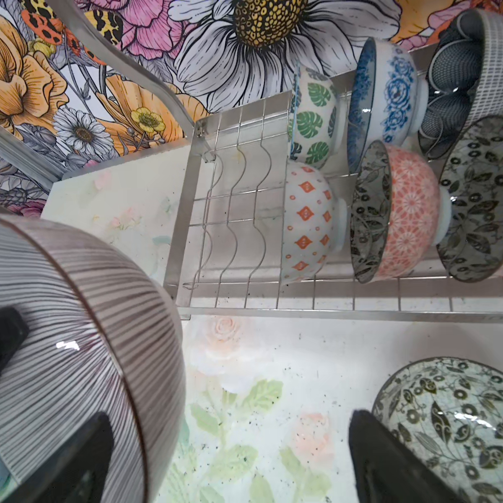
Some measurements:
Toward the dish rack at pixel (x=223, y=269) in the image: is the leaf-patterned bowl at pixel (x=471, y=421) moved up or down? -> up
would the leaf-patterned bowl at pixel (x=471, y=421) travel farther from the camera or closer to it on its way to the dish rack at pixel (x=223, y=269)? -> farther
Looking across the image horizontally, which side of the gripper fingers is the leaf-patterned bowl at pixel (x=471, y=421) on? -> right
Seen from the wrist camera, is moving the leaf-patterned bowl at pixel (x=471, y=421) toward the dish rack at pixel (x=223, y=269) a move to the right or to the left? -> left
